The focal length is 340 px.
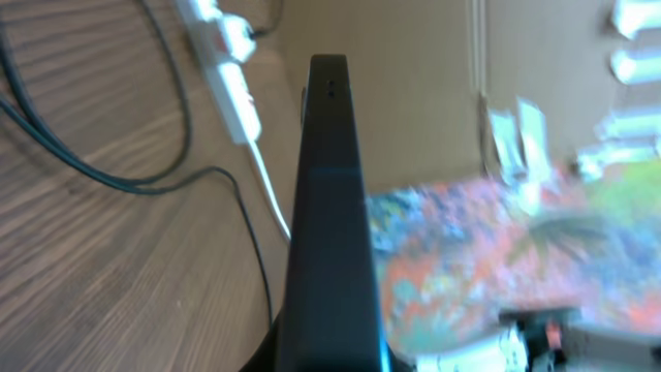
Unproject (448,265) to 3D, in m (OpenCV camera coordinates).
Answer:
(0.374, 0.250, 1.069)

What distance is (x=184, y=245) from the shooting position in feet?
1.012

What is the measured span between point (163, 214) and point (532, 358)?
530 millimetres

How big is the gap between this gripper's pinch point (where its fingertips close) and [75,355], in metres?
0.189

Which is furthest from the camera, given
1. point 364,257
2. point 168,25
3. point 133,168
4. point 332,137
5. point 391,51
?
point 391,51

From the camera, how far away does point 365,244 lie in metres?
0.065

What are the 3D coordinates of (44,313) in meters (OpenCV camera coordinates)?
(-0.157, 0.069, 0.181)

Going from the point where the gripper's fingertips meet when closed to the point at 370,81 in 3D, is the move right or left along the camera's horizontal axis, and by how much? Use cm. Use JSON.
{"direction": "right", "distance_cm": 9.4}

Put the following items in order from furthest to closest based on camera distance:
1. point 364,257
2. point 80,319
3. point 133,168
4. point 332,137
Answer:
point 133,168 → point 80,319 → point 332,137 → point 364,257

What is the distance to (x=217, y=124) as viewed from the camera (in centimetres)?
41.1

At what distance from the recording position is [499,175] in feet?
2.953

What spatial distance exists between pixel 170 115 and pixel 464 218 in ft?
2.841

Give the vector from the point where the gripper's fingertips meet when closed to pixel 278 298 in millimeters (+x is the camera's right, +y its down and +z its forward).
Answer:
(-79, 133, 408)

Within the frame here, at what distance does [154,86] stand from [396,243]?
0.865 meters

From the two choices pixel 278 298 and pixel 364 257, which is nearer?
pixel 364 257

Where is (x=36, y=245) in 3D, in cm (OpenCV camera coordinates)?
(-16.3, 3.2, 18.3)

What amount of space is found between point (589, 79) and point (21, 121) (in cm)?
98.3

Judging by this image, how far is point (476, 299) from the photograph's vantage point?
1124mm

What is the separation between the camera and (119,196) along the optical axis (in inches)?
9.63

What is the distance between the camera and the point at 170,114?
323 mm

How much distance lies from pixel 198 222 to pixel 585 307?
1227 millimetres

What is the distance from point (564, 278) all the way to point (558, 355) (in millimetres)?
675

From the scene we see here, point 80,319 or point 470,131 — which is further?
point 470,131

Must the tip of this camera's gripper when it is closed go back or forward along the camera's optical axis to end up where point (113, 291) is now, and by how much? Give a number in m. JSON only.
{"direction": "forward", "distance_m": 0.130}

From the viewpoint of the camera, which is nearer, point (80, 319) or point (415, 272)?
point (80, 319)

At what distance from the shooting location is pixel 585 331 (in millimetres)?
465

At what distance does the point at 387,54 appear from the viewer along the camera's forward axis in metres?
0.775
